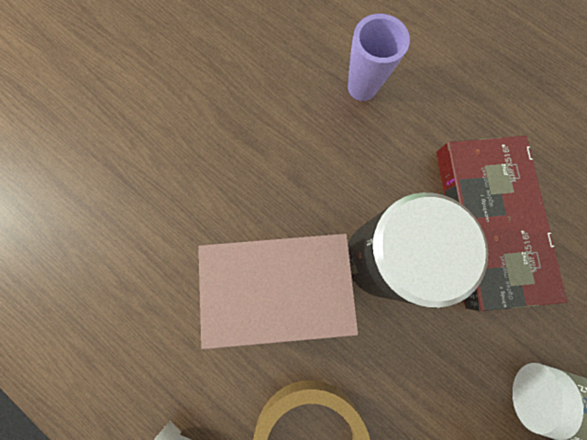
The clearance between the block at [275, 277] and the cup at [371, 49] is 6 inches.
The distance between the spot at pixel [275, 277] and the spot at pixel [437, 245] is 4 inches.
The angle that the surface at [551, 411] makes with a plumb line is 0°.
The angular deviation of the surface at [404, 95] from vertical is 90°.
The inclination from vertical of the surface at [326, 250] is 90°.
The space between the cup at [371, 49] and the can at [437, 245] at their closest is 5 inches.
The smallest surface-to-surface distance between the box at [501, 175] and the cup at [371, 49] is 3 inches.
